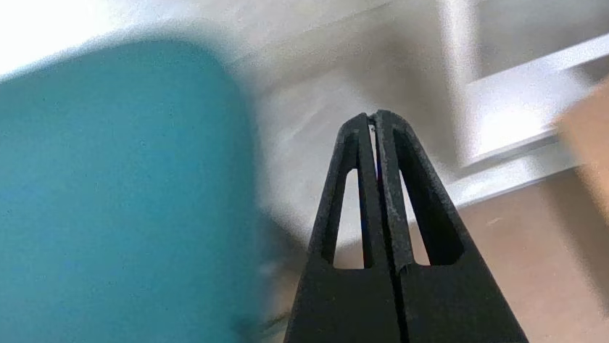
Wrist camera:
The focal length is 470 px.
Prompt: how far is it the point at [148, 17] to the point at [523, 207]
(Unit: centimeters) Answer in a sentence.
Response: The straight-line distance between the point at [148, 17] and the point at [523, 207] is 125.2 cm.

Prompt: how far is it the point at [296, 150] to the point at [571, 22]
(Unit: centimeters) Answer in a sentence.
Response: The straight-line distance between the point at [296, 150] and the point at [571, 22] is 59.9 cm.

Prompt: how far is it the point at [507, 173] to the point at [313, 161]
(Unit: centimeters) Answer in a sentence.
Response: The straight-line distance between the point at [507, 173] and the point at [313, 161] is 37.8 cm.

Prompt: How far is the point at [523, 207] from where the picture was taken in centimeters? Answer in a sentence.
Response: The distance from the camera to the point at [523, 207] is 77.0 cm.

